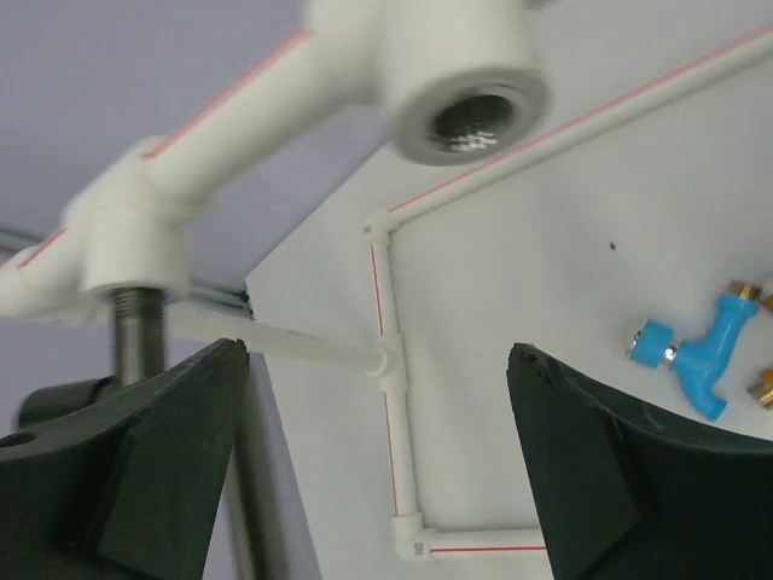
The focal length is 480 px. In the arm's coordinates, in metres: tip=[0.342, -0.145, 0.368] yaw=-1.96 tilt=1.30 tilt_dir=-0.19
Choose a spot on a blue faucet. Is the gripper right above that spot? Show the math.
Blue faucet: at (698, 363)
Spot straight below the gripper: (605, 427)
Offset right in the image ≈ 0.080 m
Offset up in the image ≈ 0.042 m
Image right, in the arm's axes = (cos(yaw), sin(yaw)) = (cos(-1.96), sin(-1.96)) = (-0.379, -0.925)
Image up, in the arm's axes = (-sin(yaw), cos(yaw)) = (0.925, -0.379)
Move = offset right × image right + offset up × image up = 0.080 × (-0.379, -0.925) + 0.042 × (0.925, -0.379) = (0.009, -0.090) m
New position = tip + move = (0.342, -0.145) + (0.009, -0.090) = (0.351, -0.235) m
Distance to move = √(0.009² + (-0.090)²) = 0.090 m
Lined up (within 0.02 m)? 0.090 ≥ 0.02, so no
